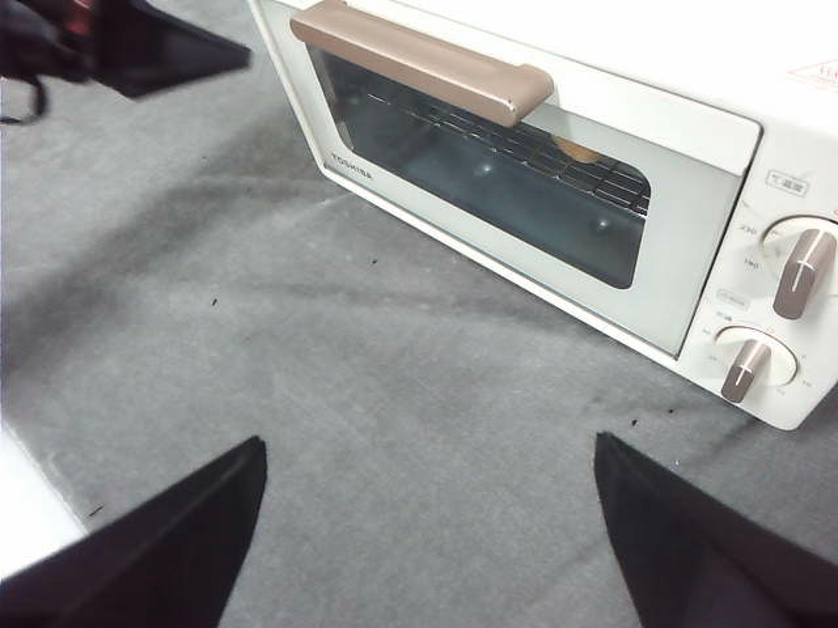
(1) What 3D move, in the hand's own frame, puts the fingertips on the handle at (478, 84) in mm? Number only. Positive means right and down and forward.
Solution: (19, -72, 154)
